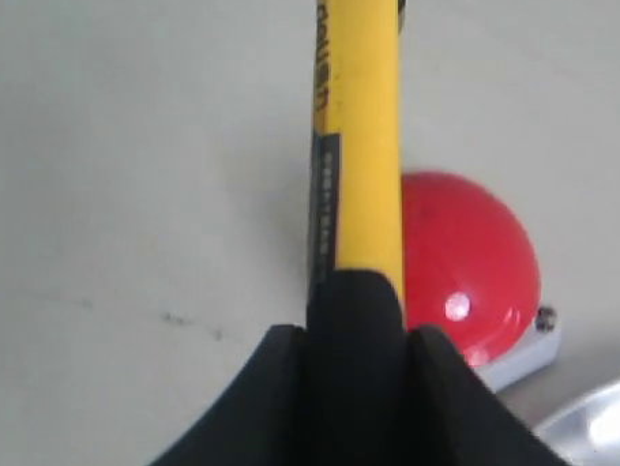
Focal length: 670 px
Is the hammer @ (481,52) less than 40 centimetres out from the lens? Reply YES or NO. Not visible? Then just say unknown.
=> unknown
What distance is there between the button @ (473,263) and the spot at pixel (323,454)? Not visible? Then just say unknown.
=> Approx. 17.8 centimetres.
